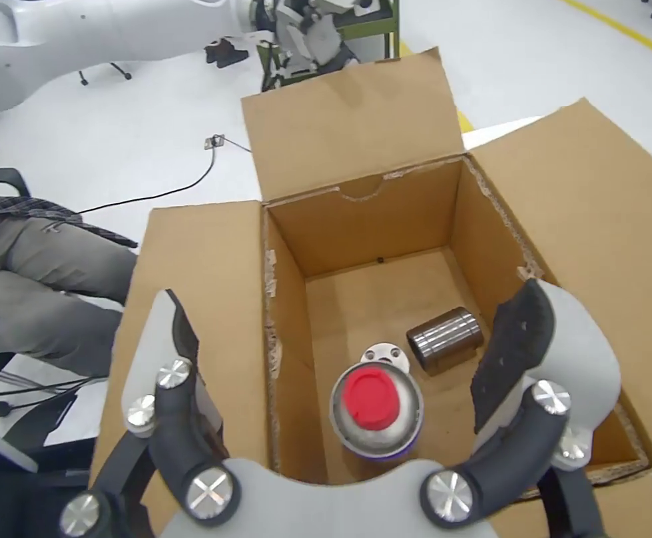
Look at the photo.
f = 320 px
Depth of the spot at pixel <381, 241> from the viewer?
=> 42.7 centimeters
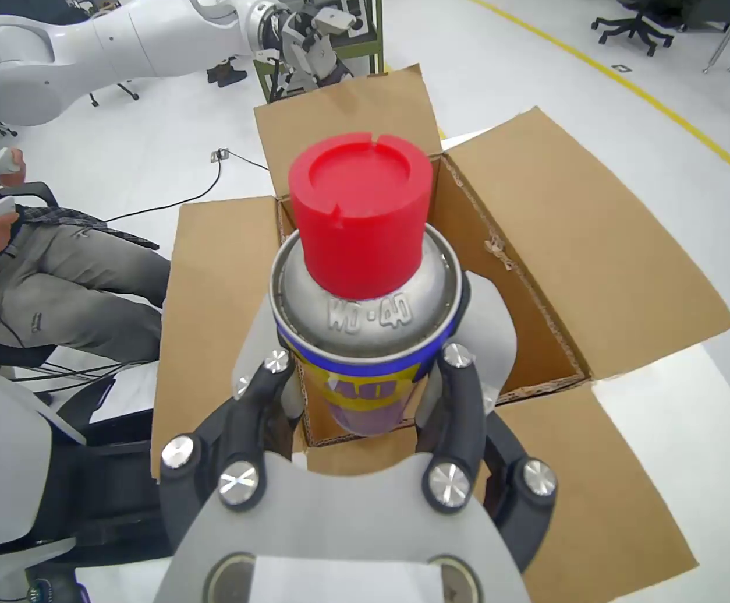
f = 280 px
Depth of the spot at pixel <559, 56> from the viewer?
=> 196.2 centimeters
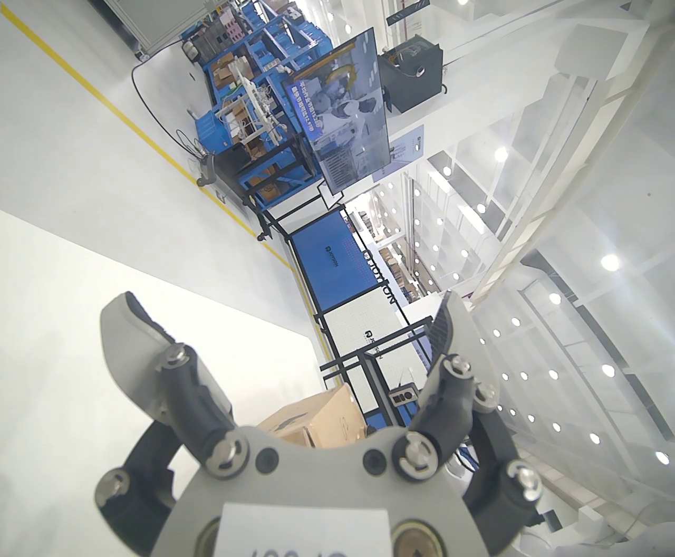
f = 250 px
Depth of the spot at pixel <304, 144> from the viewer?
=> 248.7 centimeters
